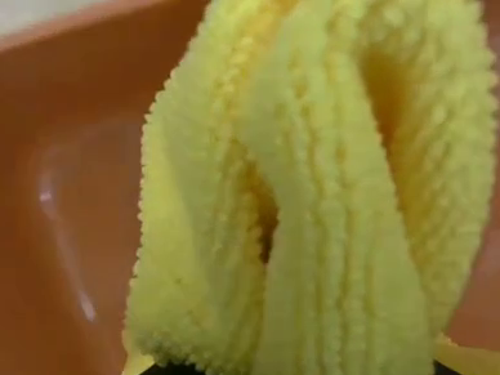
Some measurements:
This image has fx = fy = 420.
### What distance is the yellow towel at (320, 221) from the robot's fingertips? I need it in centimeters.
Looks like 5.6 centimeters.

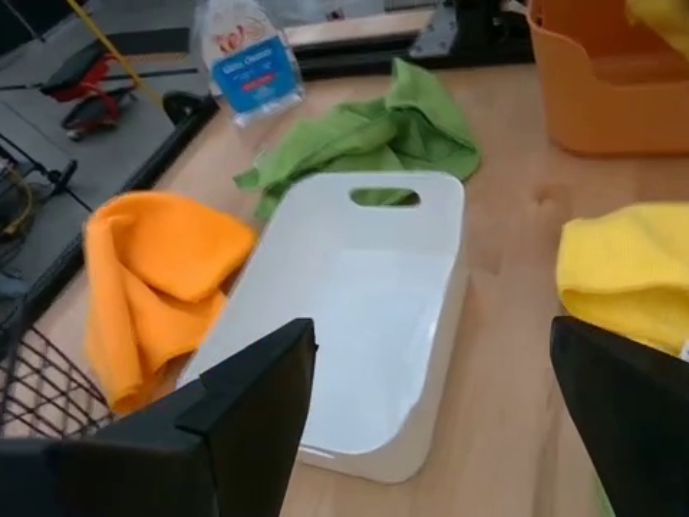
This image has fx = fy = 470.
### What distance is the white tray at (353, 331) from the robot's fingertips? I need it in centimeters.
Looks like 25.2 centimeters.

